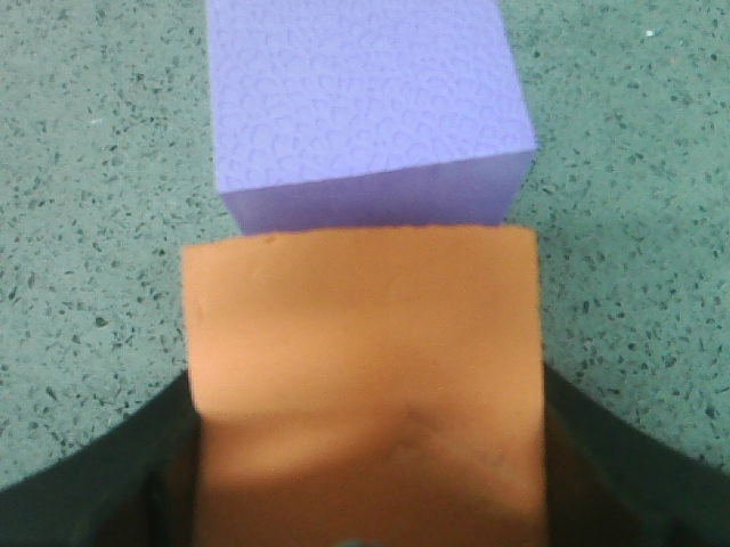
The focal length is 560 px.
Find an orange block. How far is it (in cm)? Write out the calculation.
Location: (366, 359)
Opposite edges: (193, 394), (542, 384)
Span in the image = sqrt((542 - 193)**2 + (394 - 384)**2) = 349 px
Real span ~ 5.4 cm
Distance from the camera = focal length * real span / span in the image = 560 * 5.4 / 349 = 8.7 cm
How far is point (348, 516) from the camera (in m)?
0.083
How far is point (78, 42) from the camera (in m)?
0.194
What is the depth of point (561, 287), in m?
0.155
